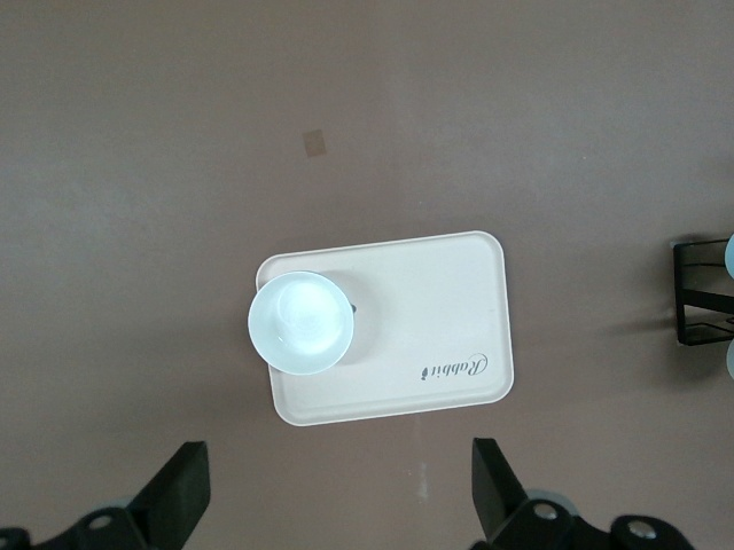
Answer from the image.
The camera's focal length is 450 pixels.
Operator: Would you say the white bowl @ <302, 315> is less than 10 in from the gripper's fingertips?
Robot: No
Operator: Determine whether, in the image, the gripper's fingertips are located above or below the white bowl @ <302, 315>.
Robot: Below
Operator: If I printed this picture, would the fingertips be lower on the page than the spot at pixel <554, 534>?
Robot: No
